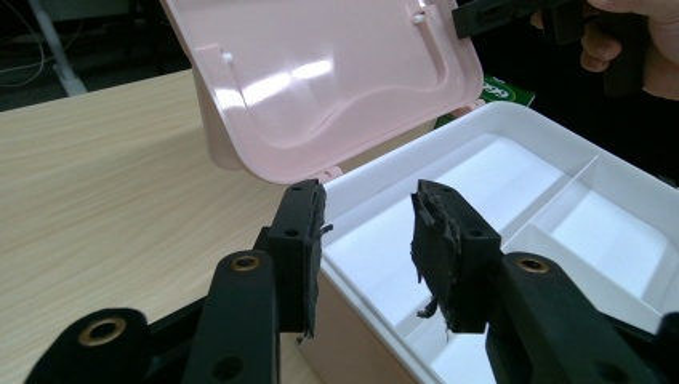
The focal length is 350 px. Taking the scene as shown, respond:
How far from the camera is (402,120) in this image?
9.87 inches

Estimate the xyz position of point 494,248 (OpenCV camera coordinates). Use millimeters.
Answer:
(33, 12, 74)

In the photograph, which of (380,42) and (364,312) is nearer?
(364,312)

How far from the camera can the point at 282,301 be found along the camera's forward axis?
7.6cm

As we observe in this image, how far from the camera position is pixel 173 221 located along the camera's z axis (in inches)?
11.82

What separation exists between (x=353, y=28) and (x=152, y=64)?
64.00 inches

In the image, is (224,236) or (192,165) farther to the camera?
(192,165)

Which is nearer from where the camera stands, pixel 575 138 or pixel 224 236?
pixel 575 138

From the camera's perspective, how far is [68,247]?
0.270 m

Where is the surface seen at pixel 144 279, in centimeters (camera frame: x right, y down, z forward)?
(-14.7, 6.6, 26.1)

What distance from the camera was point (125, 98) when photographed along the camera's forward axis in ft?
1.347

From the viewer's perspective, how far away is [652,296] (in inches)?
7.50

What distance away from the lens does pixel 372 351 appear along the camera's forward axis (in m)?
0.142

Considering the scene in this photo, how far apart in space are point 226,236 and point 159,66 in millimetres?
1113

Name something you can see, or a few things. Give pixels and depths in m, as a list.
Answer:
- pink lid (321,88): 0.229 m

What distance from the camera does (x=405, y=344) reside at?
12.6 cm

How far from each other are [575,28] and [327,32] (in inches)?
6.86

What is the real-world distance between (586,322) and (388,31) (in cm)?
24.9
